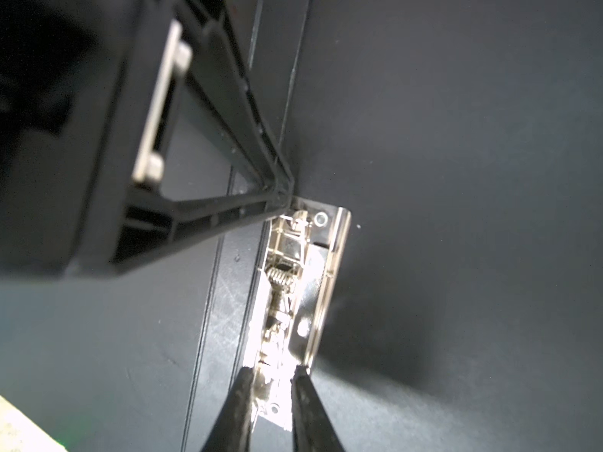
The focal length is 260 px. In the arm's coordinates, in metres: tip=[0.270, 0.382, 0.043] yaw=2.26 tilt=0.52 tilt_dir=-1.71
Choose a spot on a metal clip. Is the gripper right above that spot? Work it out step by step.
Metal clip: at (299, 285)
Spot straight below the gripper: (290, 336)
Gap right in the picture ≈ 0.004 m
Gap up in the picture ≈ 0.022 m
Picture right, in the arm's axes = (cos(yaw), sin(yaw)) = (cos(2.26), sin(2.26)) = (-0.636, 0.772)
Picture up, in the arm's axes = (-sin(yaw), cos(yaw)) = (-0.772, -0.636)
Move = gap right × picture right + gap up × picture up = 0.004 × (-0.636, 0.772) + 0.022 × (-0.772, -0.636) = (-0.020, -0.011) m
Goal = tip + move = (0.270, 0.382) + (-0.020, -0.011) = (0.250, 0.371) m
Length of the move = √((-0.020)² + (-0.011)²) = 0.023 m
Lined up (within 0.02 m)? 0.023 ≥ 0.02, so no
